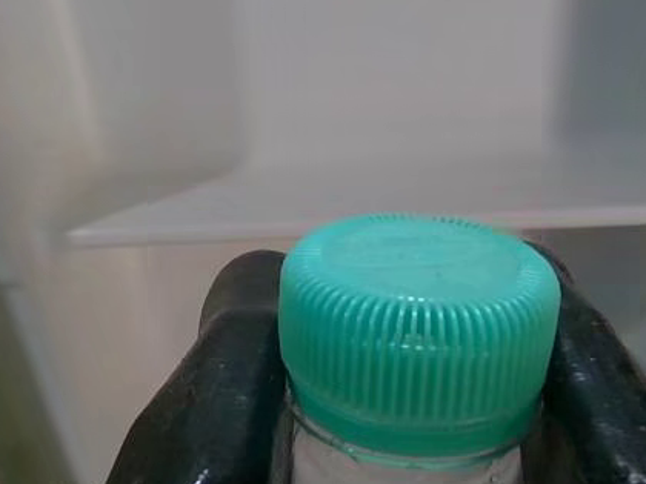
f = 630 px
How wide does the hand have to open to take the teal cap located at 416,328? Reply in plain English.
For the teal cap located at 416,328, the width is 29 mm.

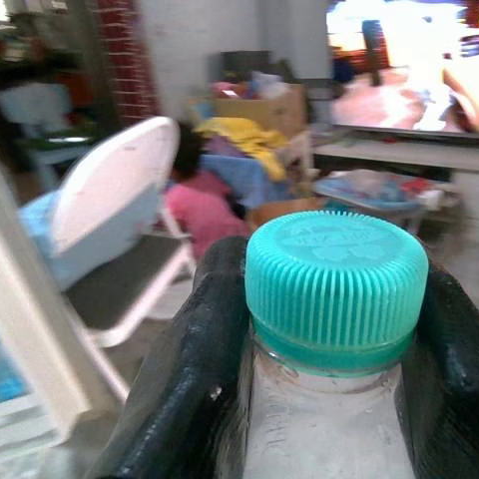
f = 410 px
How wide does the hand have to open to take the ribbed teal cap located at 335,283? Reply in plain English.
For the ribbed teal cap located at 335,283, the width is 30 mm.

